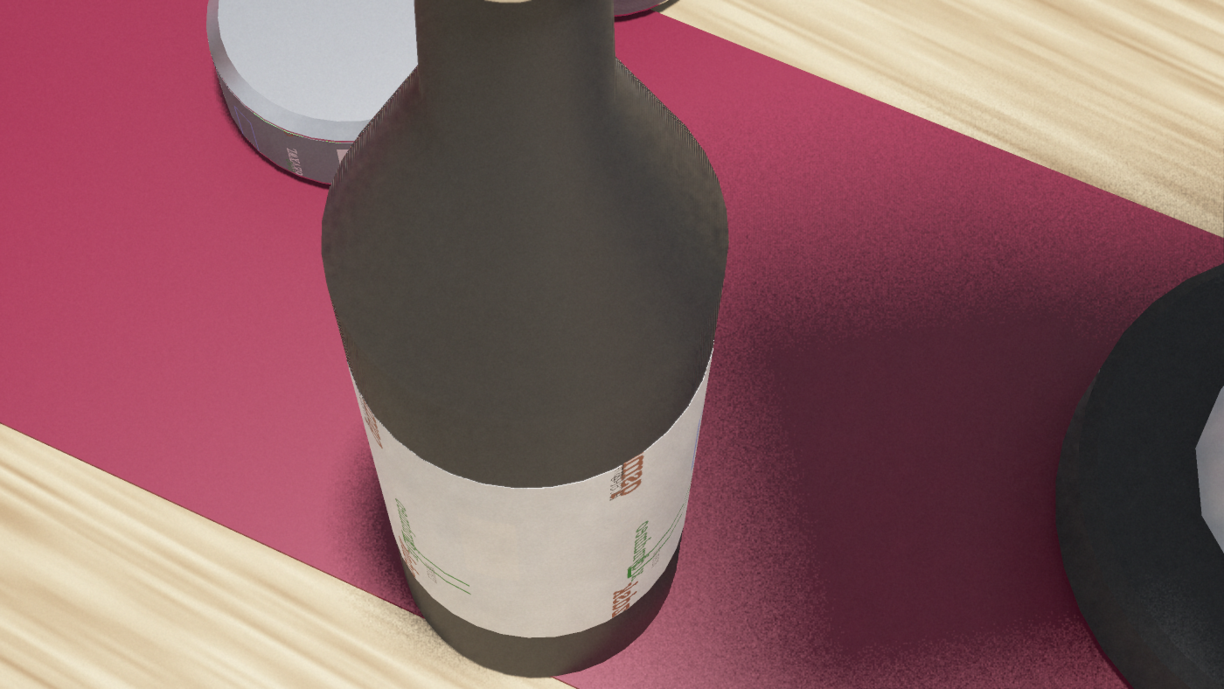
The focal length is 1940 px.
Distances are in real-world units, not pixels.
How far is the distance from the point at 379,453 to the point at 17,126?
9.07 inches

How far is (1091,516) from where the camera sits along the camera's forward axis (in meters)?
0.503

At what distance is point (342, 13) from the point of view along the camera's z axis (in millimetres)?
558

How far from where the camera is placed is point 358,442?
0.542 meters

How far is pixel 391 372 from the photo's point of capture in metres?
0.348

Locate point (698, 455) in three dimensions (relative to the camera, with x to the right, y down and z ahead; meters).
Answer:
(0.024, 0.031, 0.542)

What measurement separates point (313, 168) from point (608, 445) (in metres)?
0.225

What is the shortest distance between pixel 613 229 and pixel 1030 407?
0.258 m

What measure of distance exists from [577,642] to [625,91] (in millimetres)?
207

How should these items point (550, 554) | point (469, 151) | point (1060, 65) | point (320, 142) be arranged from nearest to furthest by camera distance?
point (469, 151) → point (550, 554) → point (320, 142) → point (1060, 65)

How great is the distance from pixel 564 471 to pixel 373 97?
20.6cm

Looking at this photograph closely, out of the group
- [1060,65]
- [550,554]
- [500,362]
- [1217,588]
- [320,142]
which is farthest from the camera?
[1060,65]

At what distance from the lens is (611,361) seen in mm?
341

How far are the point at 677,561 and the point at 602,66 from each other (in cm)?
24.5

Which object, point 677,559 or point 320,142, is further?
point 320,142

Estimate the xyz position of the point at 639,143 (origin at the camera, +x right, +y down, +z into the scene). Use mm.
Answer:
(5, -33, 323)

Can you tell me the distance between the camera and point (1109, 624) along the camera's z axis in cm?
50.7

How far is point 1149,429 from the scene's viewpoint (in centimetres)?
51.0

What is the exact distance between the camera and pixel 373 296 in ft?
1.120

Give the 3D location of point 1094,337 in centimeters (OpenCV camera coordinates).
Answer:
(13.9, -0.2, 55.9)

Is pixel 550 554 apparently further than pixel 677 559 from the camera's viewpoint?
No

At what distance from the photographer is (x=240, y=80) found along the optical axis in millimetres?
549
